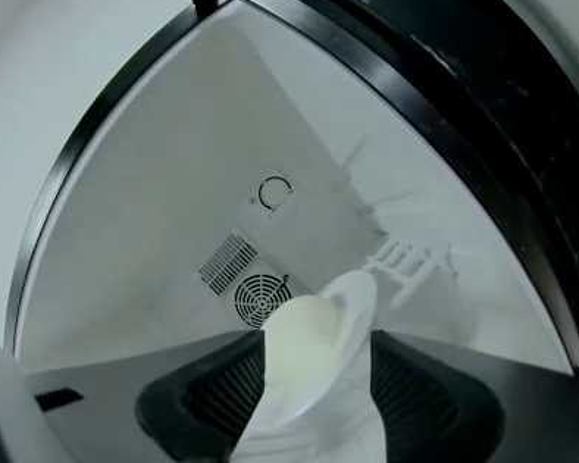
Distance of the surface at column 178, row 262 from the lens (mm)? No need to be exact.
311mm
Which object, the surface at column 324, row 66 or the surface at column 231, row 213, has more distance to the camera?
The surface at column 231, row 213
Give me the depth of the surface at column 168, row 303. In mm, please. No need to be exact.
315mm
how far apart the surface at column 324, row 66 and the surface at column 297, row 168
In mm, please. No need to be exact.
193mm
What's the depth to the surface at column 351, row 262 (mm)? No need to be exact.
291mm
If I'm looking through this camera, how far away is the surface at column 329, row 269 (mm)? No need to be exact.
294mm
